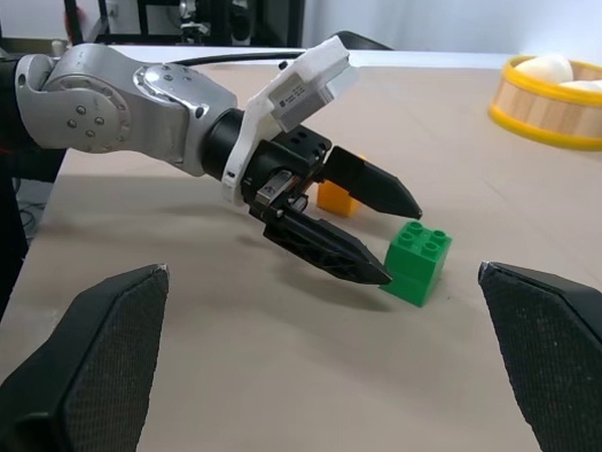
(1) the spot at (x=339, y=84) or the yellow-orange cube at pixel (x=337, y=199) nearer to camera
Solution: The spot at (x=339, y=84)
(2) What's the distance from my viewpoint to the spot at (x=278, y=115)?
Solution: 9.8 inches
(3) In this picture, how far from the camera is the spot at (x=505, y=182)?
Solution: 17.8 inches
(4) How far are the spot at (x=339, y=84) and the spot at (x=322, y=69) from each other?
Solution: 0.6 inches
(5) Which of the spot at (x=322, y=69) and the spot at (x=124, y=231) is the camera farther from?
Solution: The spot at (x=124, y=231)
(6) how far between the yellow-orange cube at pixel (x=337, y=199) and the spot at (x=525, y=260)
Solution: 5.8 inches
(7) Please verify whether the lens is less than 30 inches from the spot at (x=525, y=260).
Solution: Yes
(8) is the camera less than 20 inches away from the spot at (x=323, y=203)
Solution: Yes
